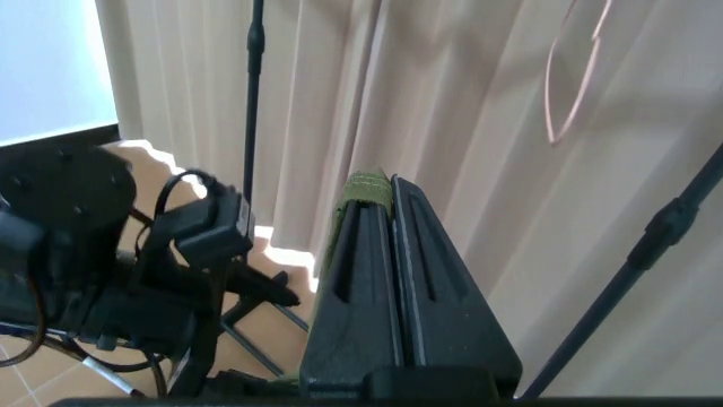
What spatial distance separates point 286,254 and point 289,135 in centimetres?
44.8

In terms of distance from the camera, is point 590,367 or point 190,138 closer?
point 590,367

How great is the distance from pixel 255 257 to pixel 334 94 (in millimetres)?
668

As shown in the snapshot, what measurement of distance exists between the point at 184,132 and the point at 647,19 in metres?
1.33

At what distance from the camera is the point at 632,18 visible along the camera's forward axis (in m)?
0.56

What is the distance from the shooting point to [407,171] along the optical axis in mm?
912

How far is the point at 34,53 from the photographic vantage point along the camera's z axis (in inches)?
56.82

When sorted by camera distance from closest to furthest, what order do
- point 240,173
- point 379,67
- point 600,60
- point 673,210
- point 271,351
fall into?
point 673,210
point 600,60
point 379,67
point 271,351
point 240,173

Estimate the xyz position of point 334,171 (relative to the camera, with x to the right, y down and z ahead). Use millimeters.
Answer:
(-67, -91, 1025)

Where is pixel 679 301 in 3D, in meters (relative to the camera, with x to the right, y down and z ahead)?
(0.638, 0.193, 0.723)

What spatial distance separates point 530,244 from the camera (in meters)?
0.82

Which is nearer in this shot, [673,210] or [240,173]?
[673,210]

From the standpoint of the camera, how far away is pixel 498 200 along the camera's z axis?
0.81m

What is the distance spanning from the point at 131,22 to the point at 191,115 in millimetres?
341

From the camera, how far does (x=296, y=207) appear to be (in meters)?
1.18

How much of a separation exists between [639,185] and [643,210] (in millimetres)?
51

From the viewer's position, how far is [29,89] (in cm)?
150.3

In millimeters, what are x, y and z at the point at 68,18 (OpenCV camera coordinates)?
(-1145, -731, 1433)

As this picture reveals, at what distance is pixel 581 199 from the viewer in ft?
2.36

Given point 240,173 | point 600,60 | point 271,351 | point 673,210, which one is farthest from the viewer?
point 240,173

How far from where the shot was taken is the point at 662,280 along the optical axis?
28.31 inches

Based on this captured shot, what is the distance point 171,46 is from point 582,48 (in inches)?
44.57

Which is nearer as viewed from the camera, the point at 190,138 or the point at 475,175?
the point at 475,175
